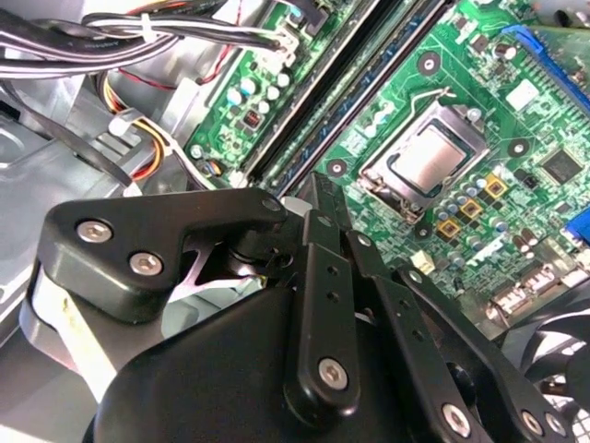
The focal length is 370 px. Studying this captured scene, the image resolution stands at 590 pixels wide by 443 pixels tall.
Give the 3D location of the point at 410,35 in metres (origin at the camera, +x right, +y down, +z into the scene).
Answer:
(0.050, -0.079, 0.156)

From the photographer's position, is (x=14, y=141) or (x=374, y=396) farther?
(x=14, y=141)

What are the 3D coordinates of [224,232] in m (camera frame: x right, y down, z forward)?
(-0.020, 0.004, 0.104)

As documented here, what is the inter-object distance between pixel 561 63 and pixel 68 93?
0.230m

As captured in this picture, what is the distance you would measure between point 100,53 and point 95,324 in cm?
11.7

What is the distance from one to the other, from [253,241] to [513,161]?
0.182 metres

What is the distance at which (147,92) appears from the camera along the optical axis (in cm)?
21.9

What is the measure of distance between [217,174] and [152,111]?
0.058m

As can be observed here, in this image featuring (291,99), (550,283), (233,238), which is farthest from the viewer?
(550,283)

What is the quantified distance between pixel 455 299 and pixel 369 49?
7.44 inches

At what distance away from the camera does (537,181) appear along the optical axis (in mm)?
211

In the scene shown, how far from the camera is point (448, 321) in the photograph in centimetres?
10.7

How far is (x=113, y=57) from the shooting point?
14.6 cm

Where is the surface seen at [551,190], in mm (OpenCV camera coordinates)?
(160, -17, 224)

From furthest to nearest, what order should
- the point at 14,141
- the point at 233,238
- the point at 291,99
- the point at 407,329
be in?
the point at 14,141 → the point at 291,99 → the point at 233,238 → the point at 407,329

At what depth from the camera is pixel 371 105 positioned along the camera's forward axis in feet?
0.668

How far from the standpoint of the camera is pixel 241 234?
0.361ft

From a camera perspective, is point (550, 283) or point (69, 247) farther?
point (550, 283)

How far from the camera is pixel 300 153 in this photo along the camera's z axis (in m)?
0.214

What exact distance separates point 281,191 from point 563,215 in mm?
182

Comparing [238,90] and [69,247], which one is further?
[238,90]

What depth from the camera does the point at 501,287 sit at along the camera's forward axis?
26.3cm

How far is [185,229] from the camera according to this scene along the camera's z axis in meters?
0.089
